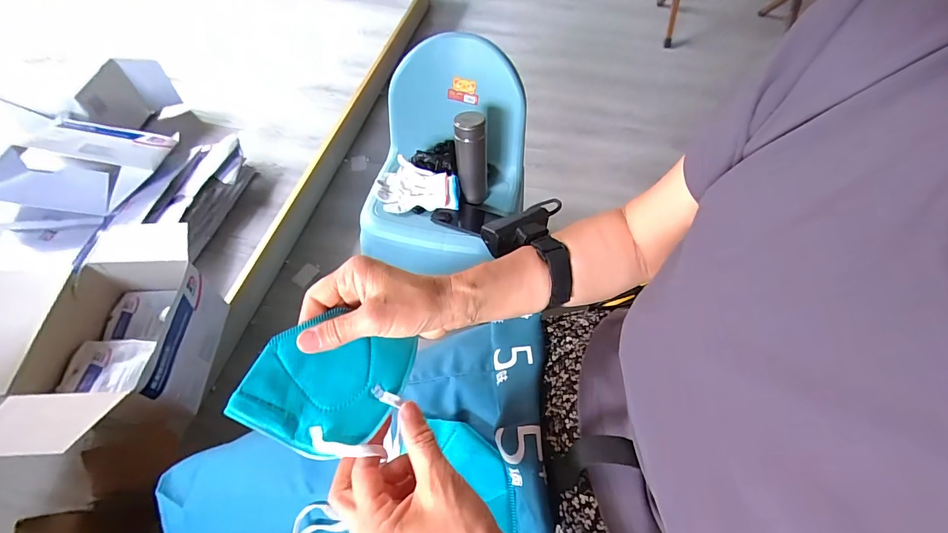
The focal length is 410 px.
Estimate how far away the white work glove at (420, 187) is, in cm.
89.2
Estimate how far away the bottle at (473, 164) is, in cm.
85.9
